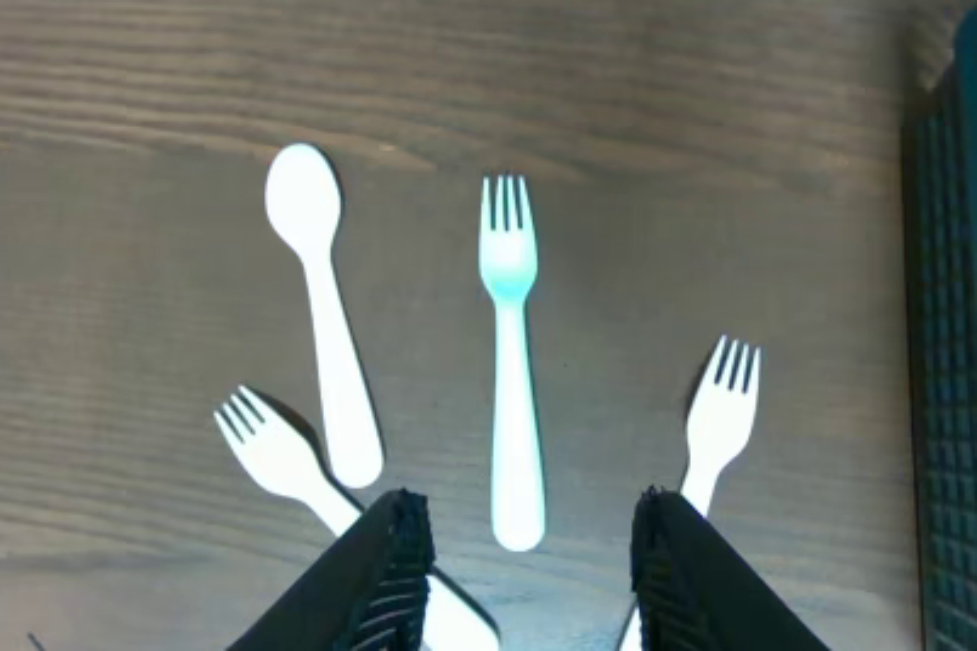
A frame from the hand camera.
Centering the tool tip on the white fork at column 275, row 455 calls for a sideways translation of 0.106 metres left.
In camera coordinates, the white fork at column 275, row 455 has a depth of 0.339 metres.
The axial distance from the jaws to the white spoon at column 302, row 180 is 0.275 metres.
The lateral move that lines the hand up with the white spoon at column 302, row 180 is 0.102 metres left.
